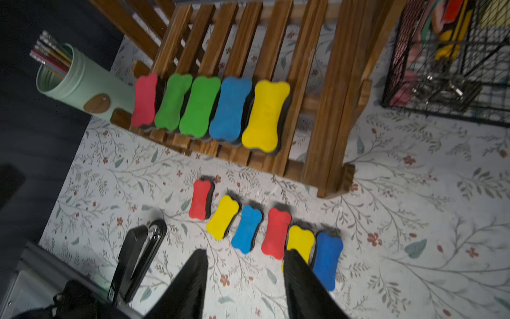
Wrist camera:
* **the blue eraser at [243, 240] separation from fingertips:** 22.5 centimeters.
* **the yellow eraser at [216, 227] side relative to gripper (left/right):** Left.
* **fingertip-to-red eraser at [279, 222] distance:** 21.2 centimeters.
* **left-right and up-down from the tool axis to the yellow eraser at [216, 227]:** Left 5.6 centimeters, down 16.4 centimeters.
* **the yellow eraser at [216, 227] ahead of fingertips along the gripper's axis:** 17.2 centimeters.
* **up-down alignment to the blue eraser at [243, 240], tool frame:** Down 16.8 centimeters.
